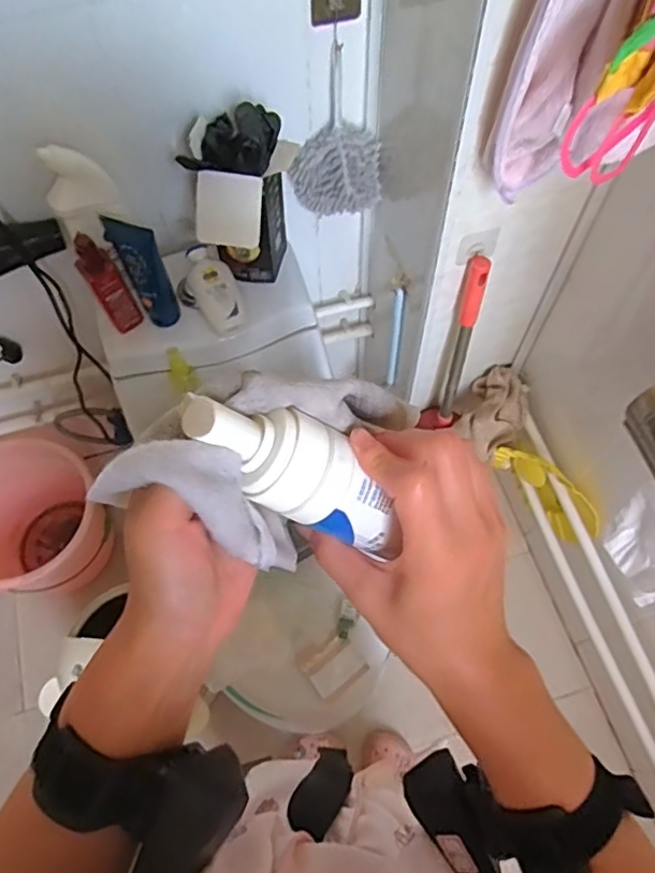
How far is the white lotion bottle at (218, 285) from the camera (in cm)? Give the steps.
Edge pixels: (188, 251), (240, 326)
Real size ≈ 13.5 cm
Size in the image = sqrt((240 - 188)^2 + (326 - 251)^2) = 91 px
Focal length ≈ 610 px
Depth = focal length * real size / size in the image = 610 * 13.5 / 91 = 90.5 cm
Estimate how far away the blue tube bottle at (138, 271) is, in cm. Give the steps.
Edge pixels: (104, 215), (167, 328)
Real size ≈ 17.8 cm
Size in the image = sqrt((167 - 104)^2 + (328 - 215)^2) = 129 px
Depth = focal length * real size / size in the image = 610 * 17.8 / 129 = 84.2 cm
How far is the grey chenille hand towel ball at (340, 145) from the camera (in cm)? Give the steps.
Edge pixels: (333, 41), (333, 215)
Real size ≈ 25.5 cm
Size in the image = 215 - 41 = 174 px
Depth = focal length * real size / size in the image = 610 * 25.5 / 174 = 89.4 cm
